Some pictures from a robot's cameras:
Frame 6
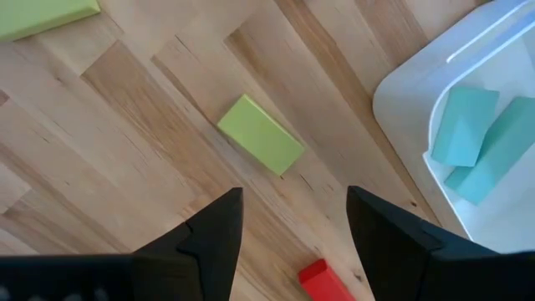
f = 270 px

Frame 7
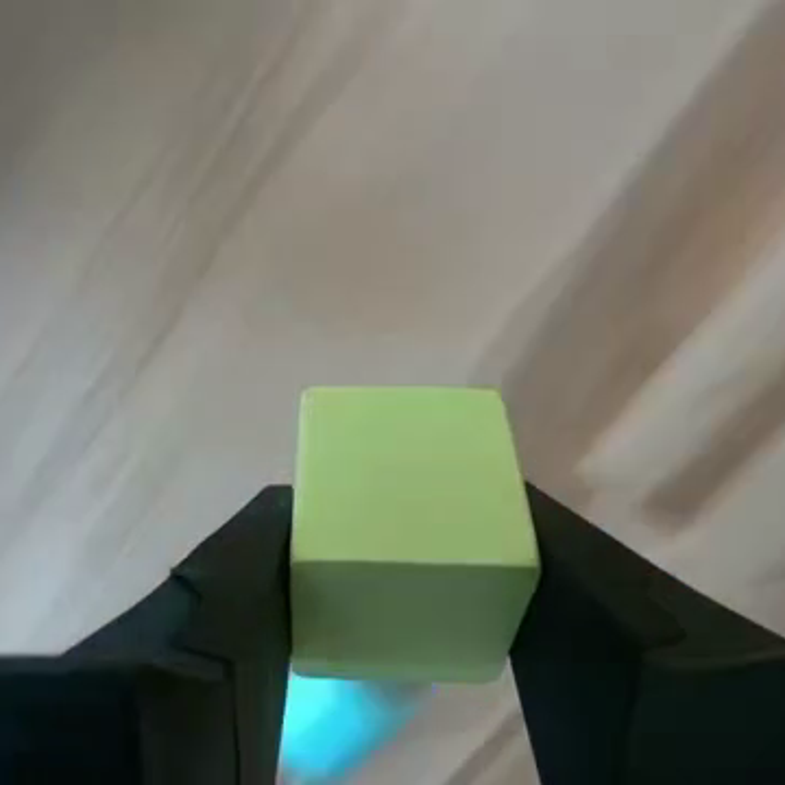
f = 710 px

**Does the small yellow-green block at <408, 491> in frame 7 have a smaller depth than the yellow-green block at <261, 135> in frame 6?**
yes

